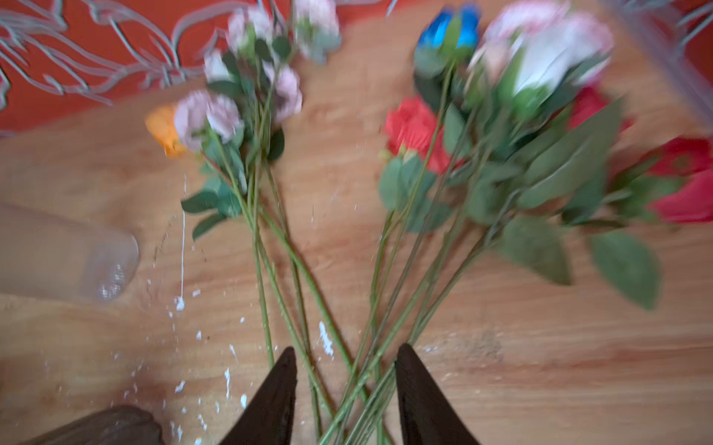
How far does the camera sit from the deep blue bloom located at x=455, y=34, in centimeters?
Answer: ~25.5 centimeters
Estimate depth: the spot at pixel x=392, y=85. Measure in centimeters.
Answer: ~32.6 centimeters
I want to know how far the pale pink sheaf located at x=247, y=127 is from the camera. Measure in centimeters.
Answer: ~31.1 centimeters
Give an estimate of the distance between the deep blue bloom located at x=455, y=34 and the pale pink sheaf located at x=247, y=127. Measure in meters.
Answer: ~0.252 meters
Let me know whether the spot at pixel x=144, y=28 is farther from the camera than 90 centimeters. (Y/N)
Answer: N
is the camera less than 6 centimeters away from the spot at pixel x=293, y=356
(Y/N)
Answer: N
